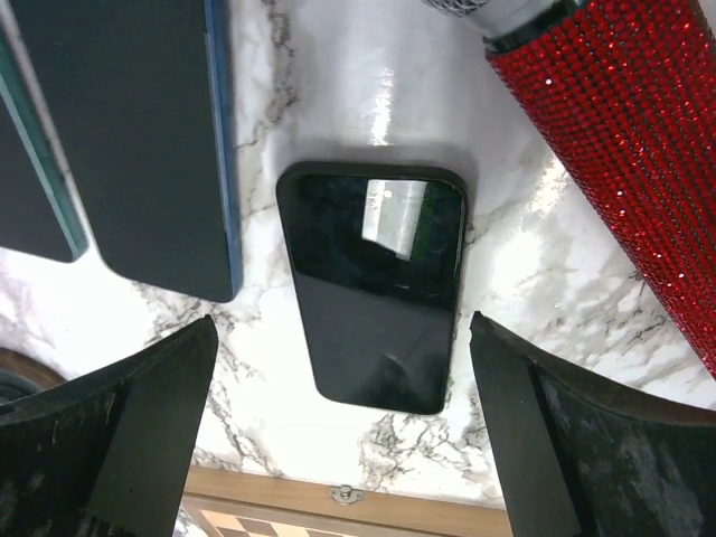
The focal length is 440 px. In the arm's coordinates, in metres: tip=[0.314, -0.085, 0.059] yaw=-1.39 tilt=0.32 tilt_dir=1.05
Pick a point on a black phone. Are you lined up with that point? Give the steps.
Black phone: at (374, 232)
Where the gripper would land: (369, 259)
Gap right in the picture ≈ 0.001 m
Gap up in the picture ≈ 0.013 m
Picture right, in the arm's axes = (cos(yaw), sin(yaw)) = (cos(-1.39), sin(-1.39)) = (0.180, -0.984)
Picture up, in the arm's axes = (-sin(yaw), cos(yaw)) = (0.984, 0.180)
Move = gap right × picture right + gap up × picture up = 0.001 × (0.180, -0.984) + 0.013 × (0.984, 0.180) = (0.013, 0.001) m
Target = tip + move = (0.314, -0.085) + (0.013, 0.001) = (0.327, -0.084) m
Length of the move = √(0.013² + 0.001²) = 0.013 m
Lined up (within 0.02 m)? 0.013 < 0.02, so yes
